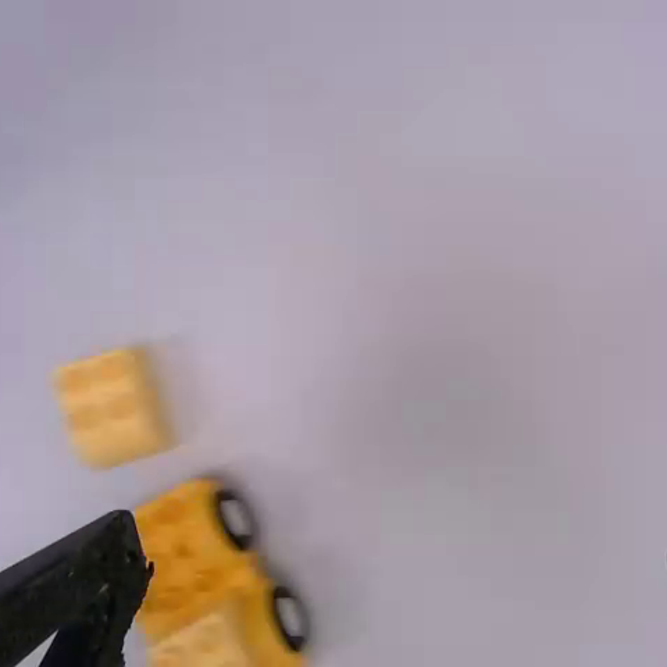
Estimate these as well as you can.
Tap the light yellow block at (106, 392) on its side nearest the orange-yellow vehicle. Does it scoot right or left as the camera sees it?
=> left
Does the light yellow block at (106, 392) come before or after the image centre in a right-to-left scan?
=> after
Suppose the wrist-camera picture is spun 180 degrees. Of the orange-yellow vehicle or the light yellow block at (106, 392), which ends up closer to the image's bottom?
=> the light yellow block
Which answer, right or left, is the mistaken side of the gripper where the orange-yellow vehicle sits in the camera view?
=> right
